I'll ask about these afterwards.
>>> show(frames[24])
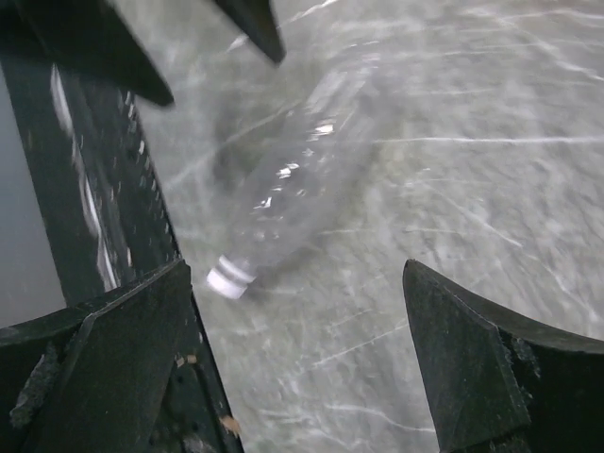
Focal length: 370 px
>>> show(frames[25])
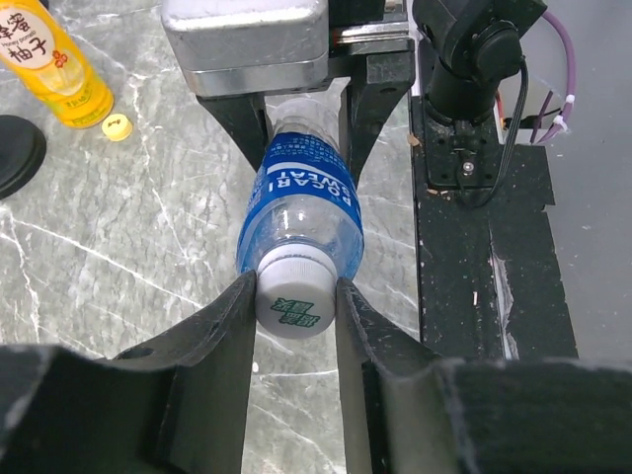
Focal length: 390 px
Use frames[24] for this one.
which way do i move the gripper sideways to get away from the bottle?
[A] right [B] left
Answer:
A
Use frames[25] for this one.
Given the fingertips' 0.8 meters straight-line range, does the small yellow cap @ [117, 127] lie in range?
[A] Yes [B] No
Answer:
A
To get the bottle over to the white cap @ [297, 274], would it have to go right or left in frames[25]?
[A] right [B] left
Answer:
A
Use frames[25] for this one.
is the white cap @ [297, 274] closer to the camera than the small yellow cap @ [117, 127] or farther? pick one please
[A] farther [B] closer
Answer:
B
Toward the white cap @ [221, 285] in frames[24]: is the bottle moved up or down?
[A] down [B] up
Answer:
A
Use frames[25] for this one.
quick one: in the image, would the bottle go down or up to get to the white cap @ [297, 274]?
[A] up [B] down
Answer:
B
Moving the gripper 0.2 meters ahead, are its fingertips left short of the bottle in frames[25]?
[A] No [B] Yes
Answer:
B
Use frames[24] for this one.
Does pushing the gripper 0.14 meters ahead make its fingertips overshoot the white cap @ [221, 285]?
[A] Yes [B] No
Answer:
A
